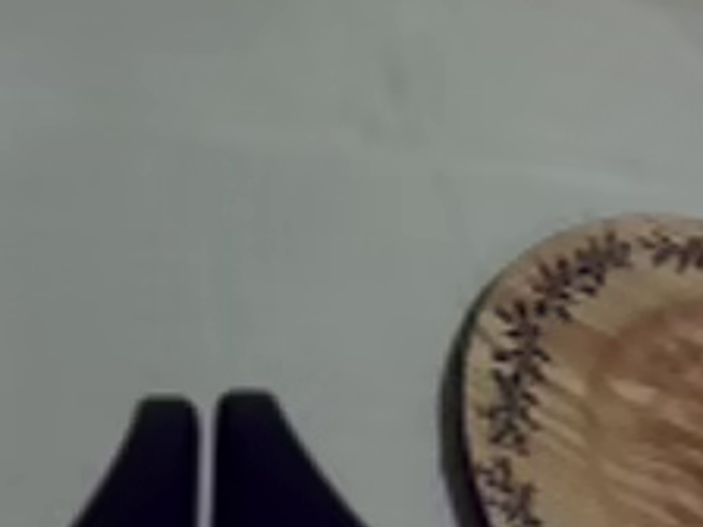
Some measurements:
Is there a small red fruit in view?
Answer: Nope.
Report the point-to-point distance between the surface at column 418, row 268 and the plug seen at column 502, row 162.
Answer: Plug not found.
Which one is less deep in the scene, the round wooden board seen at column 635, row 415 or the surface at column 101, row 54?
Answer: The round wooden board seen at column 635, row 415.
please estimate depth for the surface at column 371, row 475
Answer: 0.385 m.
